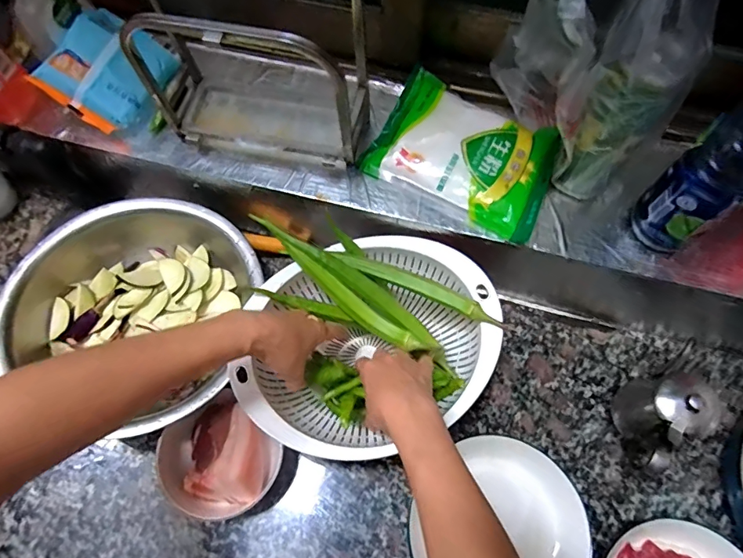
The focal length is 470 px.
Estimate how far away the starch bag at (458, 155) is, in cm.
53.2
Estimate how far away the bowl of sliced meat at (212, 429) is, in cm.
49.1
